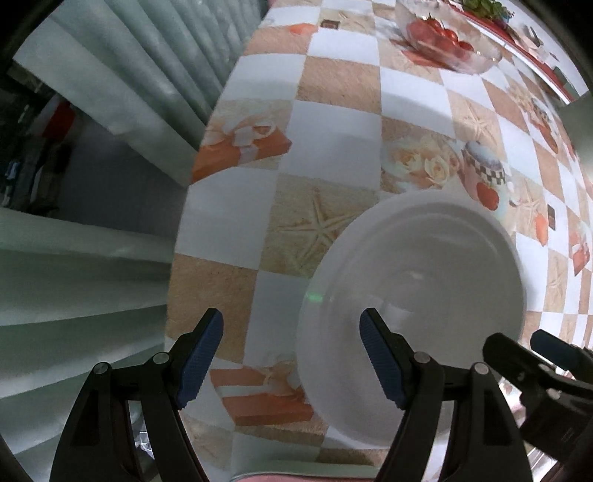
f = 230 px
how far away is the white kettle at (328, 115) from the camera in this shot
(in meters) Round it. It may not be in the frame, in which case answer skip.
skip

What's the distance to point (398, 372) from the camera position (meters)? Round it.
0.07 meters

Find the depth of point (217, 208). (in meters) Round it.
0.13 meters

